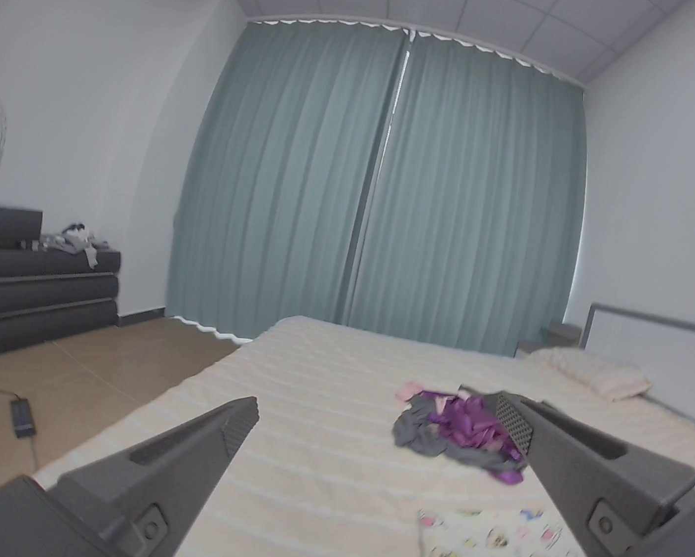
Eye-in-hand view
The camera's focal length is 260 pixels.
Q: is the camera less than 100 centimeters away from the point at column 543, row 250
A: No
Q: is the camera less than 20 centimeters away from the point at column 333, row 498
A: No
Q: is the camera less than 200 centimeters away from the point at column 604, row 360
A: Yes
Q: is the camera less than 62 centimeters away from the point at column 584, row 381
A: No
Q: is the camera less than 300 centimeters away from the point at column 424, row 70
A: Yes
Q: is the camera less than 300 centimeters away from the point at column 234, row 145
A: Yes
